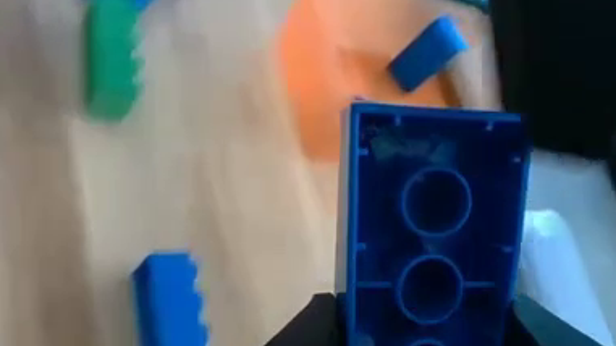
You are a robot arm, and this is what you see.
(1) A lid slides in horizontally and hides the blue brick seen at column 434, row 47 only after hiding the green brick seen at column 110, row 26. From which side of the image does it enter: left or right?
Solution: left
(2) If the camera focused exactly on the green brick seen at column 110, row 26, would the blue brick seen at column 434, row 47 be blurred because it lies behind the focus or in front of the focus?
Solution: behind the focus
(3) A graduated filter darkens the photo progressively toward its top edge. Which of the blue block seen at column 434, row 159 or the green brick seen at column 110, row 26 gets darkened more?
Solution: the green brick
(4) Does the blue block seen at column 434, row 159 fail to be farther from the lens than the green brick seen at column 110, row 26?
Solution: yes
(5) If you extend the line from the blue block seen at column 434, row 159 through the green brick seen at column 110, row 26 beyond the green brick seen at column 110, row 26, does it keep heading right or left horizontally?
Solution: left
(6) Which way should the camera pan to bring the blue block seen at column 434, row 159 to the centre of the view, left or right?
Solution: right
